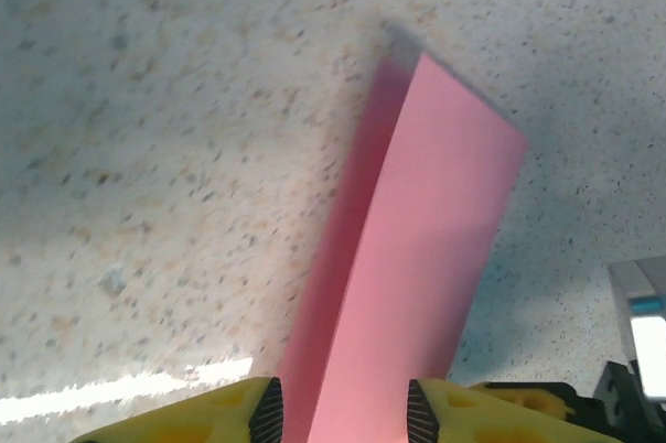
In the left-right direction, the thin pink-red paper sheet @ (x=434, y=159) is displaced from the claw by 39 millimeters to the right.
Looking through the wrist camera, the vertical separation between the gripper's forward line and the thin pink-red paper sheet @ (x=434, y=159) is 19 millimeters up.
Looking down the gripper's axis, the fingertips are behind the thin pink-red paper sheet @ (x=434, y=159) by 119 millimeters.
